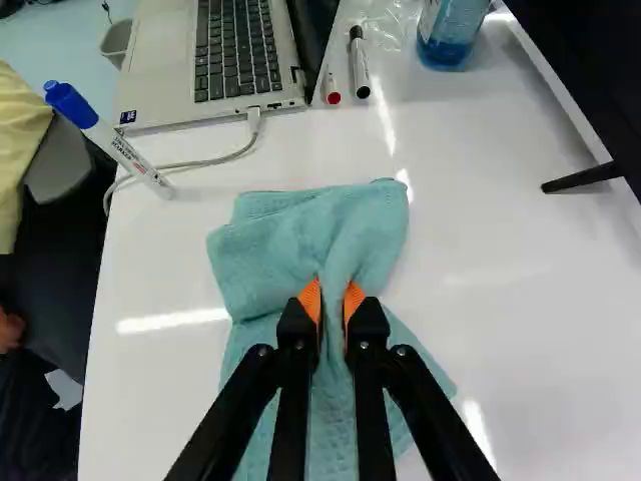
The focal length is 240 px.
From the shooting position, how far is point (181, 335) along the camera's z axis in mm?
192

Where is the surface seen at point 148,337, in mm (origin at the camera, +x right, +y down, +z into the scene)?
(-146, 70, 192)

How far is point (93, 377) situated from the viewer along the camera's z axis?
0.181 metres

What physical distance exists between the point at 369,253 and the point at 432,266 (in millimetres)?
62

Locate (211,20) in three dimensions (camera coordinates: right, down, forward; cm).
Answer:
(-16.1, -31.3, 32.0)

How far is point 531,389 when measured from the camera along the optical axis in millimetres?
180

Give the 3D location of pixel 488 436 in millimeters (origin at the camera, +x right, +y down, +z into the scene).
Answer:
(114, 135, 170)

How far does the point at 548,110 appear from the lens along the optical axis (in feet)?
0.924

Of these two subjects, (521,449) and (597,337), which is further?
(597,337)

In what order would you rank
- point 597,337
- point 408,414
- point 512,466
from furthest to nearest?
point 597,337, point 512,466, point 408,414

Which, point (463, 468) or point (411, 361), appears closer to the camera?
point (463, 468)

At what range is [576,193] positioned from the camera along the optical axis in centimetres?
24.2

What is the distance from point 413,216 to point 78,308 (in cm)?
52.6

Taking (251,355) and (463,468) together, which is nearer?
(463,468)

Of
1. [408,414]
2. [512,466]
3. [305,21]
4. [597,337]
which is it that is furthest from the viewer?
[305,21]

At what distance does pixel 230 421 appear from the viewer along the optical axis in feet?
0.301

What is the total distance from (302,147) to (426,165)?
133mm

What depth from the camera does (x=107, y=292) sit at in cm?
20.4

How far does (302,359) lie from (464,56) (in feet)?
1.270

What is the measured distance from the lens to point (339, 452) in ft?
0.502

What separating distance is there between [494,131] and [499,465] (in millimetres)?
312

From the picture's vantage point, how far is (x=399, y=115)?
27.7 centimetres

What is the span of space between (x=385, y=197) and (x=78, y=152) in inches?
17.14
